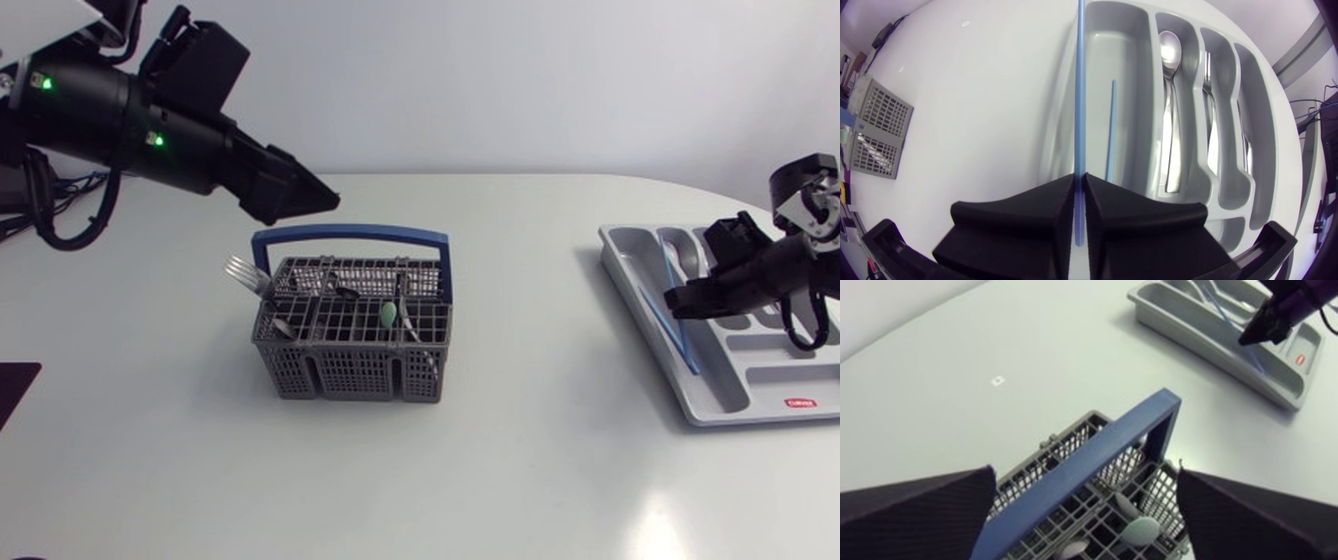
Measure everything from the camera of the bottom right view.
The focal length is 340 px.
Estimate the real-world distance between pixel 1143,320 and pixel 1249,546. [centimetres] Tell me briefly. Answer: The actual distance between pixel 1143,320 and pixel 1249,546 is close to 58.0 centimetres.
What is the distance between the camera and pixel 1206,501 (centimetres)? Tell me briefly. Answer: The range from the camera to pixel 1206,501 is 8.3 centimetres.
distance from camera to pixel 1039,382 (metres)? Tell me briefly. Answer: From the lens, pixel 1039,382 is about 0.512 metres away.
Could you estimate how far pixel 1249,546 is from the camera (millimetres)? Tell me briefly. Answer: The camera is separated from pixel 1249,546 by 60 millimetres.
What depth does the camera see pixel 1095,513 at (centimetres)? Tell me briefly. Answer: In this image, the depth of pixel 1095,513 is roughly 26.7 centimetres.
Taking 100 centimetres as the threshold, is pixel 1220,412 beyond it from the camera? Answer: Nope.
